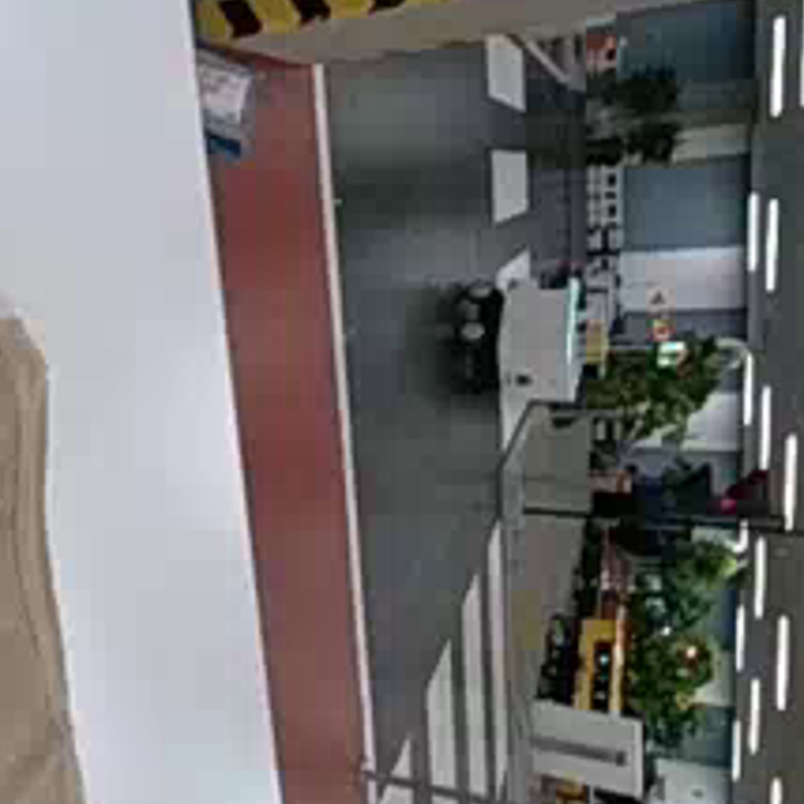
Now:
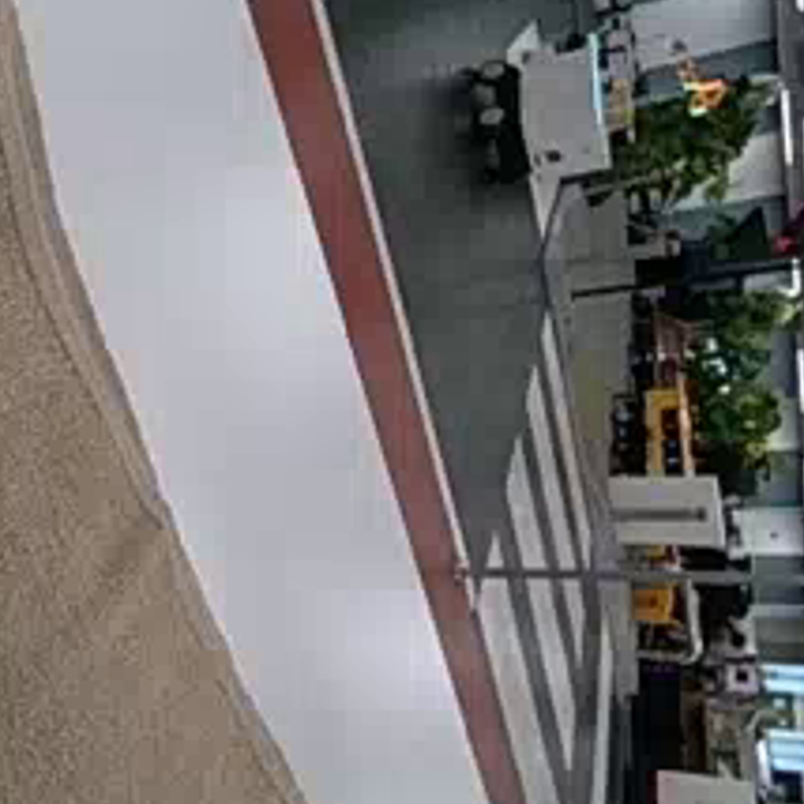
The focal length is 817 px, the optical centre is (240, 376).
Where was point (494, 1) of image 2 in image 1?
[491, 227]
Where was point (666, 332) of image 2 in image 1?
[613, 562]
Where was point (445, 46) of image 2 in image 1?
[438, 259]
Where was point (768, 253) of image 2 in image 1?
[713, 510]
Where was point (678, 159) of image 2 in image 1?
[642, 402]
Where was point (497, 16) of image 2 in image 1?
[494, 239]
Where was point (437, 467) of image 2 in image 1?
[361, 660]
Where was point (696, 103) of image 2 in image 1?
[663, 355]
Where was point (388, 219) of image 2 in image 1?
[357, 411]
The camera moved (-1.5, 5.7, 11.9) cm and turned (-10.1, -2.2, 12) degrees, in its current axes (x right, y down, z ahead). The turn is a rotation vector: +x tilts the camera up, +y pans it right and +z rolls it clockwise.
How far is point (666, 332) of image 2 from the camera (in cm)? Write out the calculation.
In image 1: (613, 562)
Lens distortion: small
Corrected for the turn = (613, 562) rotated by (10.1, 2.2, -12) degrees = (661, 334)
Disparity in x = 661 − 666 = -5 px, too small to triangulate
Depth by eye ≈ 1193.0 cm
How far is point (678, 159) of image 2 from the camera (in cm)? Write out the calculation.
In image 1: (642, 402)
Lens distortion: small
Corrected for the turn = (642, 402) rotated by (10.1, 2.2, -12) degrees = (671, 166)
Disparity in x = 671 − 678 = -7 px, too small to triangulate
Depth by eye ≈ 788.4 cm
